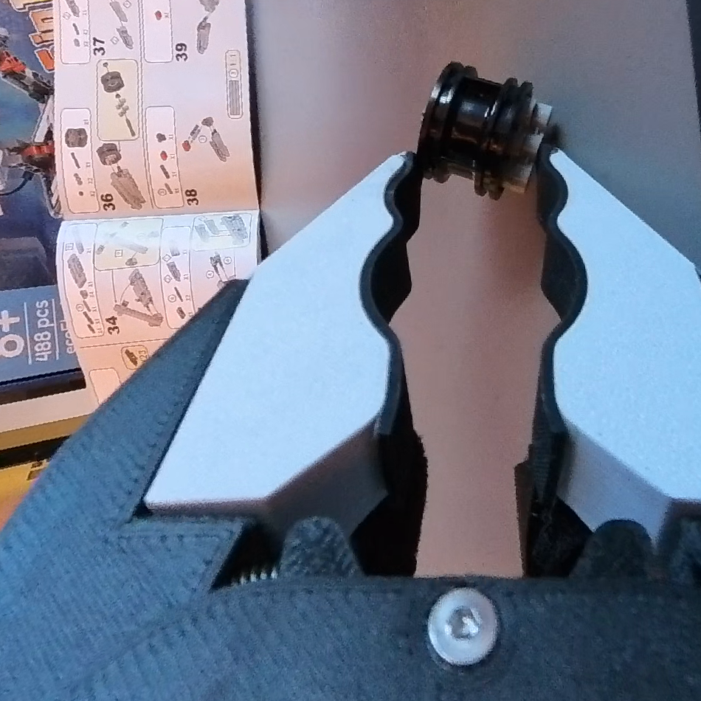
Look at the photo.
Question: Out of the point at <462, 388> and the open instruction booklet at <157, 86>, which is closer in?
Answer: the point at <462, 388>

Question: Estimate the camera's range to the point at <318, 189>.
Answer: 31.5 cm

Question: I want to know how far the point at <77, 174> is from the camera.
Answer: 42.7 cm

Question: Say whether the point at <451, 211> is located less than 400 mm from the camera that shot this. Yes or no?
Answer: yes

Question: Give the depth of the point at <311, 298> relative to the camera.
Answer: 9.5 cm

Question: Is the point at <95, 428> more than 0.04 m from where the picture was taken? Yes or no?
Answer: yes

